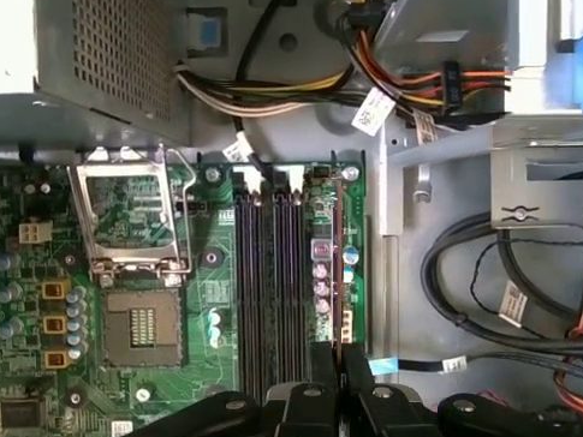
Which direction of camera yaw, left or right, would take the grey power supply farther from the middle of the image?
right
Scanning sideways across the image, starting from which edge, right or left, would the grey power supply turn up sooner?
left
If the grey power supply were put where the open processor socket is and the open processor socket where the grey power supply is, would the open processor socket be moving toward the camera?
yes
